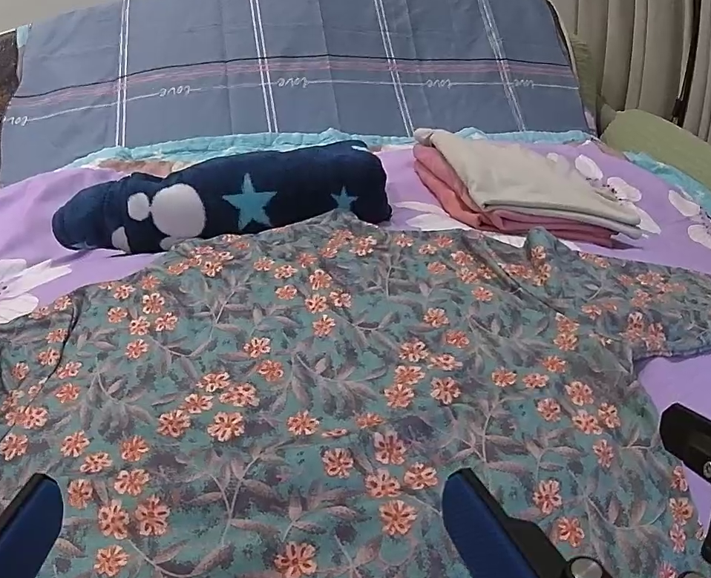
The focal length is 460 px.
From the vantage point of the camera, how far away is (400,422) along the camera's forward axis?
0.253 meters

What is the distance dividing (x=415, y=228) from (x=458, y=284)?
0.363 feet

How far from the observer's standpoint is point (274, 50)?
927 mm

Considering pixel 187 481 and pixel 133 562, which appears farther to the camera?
pixel 187 481

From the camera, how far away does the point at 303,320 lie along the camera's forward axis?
12.87 inches

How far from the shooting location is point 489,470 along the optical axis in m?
0.223

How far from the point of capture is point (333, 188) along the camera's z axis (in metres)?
0.460

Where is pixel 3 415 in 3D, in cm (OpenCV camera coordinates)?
(-22.7, 7.8, 22.5)

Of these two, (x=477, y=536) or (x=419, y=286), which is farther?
(x=419, y=286)

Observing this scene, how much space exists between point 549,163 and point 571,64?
77.5cm

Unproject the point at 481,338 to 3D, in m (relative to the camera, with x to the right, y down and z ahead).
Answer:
(0.092, 0.033, 0.321)

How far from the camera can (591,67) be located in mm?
1241

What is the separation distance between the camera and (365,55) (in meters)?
0.993

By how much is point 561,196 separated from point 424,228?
0.192 metres

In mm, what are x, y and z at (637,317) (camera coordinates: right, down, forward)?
(237, 14, 327)

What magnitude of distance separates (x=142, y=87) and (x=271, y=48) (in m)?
0.298

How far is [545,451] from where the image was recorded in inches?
9.23

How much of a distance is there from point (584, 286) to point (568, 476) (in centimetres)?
20.1

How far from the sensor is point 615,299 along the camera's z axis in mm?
352

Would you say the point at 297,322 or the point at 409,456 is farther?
the point at 297,322

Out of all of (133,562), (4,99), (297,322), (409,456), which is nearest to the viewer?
(133,562)

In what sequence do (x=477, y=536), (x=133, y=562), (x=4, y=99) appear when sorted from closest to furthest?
(x=477, y=536) → (x=133, y=562) → (x=4, y=99)

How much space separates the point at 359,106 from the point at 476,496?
0.985 meters
